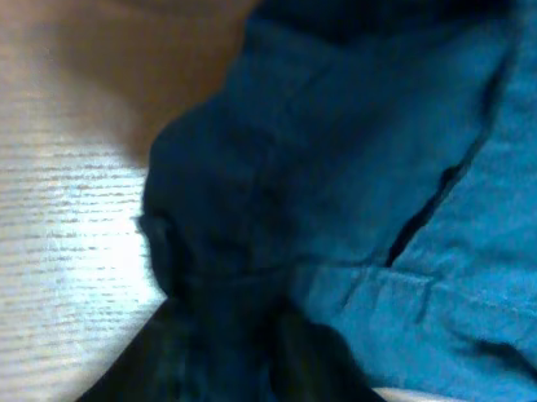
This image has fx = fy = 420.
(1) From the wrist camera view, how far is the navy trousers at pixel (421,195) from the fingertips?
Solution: roughly 9.9 cm
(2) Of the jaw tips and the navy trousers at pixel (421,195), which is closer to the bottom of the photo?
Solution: the jaw tips
